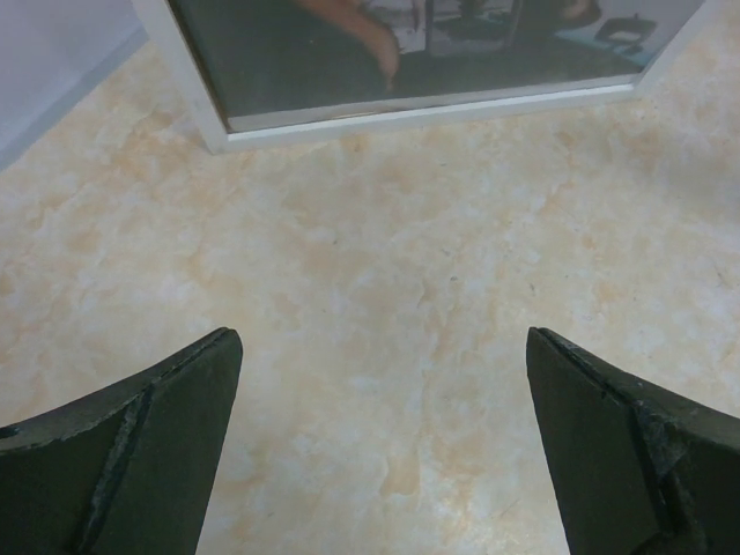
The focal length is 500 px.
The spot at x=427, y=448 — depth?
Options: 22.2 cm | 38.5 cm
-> 38.5 cm
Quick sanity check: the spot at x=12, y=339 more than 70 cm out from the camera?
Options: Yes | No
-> No
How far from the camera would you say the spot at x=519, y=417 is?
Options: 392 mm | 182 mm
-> 392 mm
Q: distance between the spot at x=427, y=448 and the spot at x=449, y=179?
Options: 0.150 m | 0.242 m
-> 0.242 m
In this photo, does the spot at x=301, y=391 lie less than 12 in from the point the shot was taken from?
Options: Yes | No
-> No
